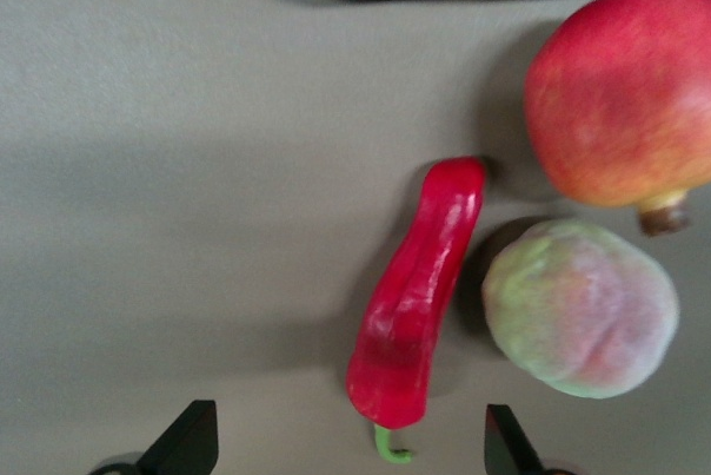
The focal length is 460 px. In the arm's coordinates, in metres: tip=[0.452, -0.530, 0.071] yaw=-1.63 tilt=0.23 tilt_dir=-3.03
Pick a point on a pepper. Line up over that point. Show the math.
Pepper: pixel (398, 334)
Going straight down, the gripper lands at: (353, 362)
Error right in the image ~ 0.020 m
Error up in the image ~ 0.017 m
Image right, in the arm's axes = (cos(yaw), sin(yaw)) = (cos(-1.63), sin(-1.63)) = (-0.059, -0.998)
Image up, in the arm's axes = (-sin(yaw), cos(yaw)) = (0.998, -0.059)
Move = error right * image right + error up * image up = 0.020 * (-0.059, -0.998) + 0.017 * (0.998, -0.059) = (0.016, -0.021) m
Target = tip + move = (0.452, -0.530) + (0.016, -0.021) = (0.468, -0.551) m
Length of the move = sqrt(0.016**2 + (-0.021)**2) = 0.026 m
Lined up already (within 0.02 m)? 0.026 >= 0.02, so no
